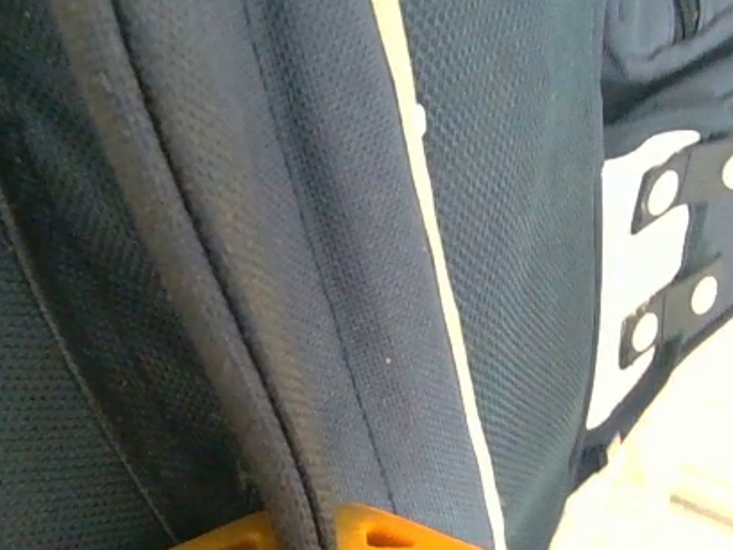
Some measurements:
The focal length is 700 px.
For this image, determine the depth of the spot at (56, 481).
about 3.2 in
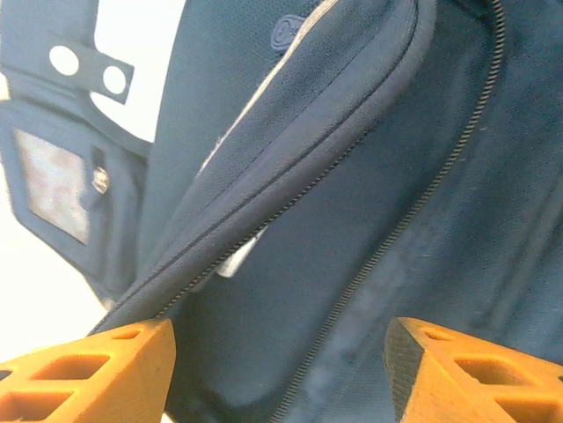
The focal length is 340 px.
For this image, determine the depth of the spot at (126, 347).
about 2.9 in
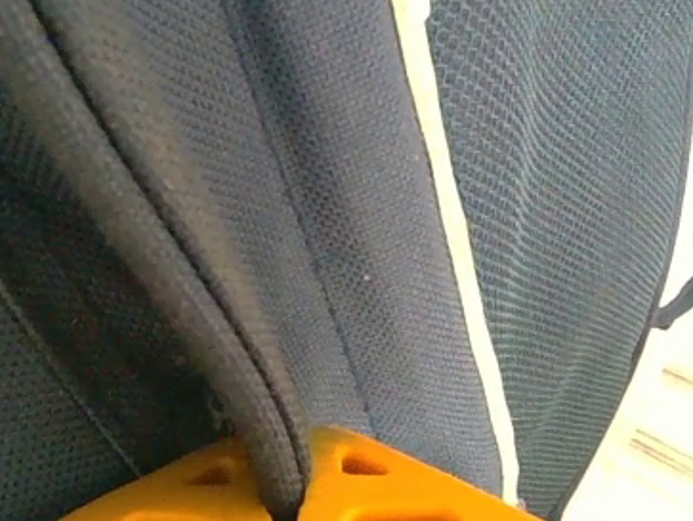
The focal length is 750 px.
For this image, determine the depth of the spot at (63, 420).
about 3.1 in
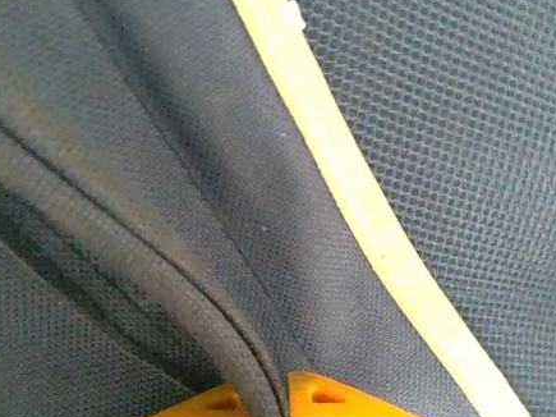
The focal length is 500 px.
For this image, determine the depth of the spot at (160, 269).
about 2.8 in
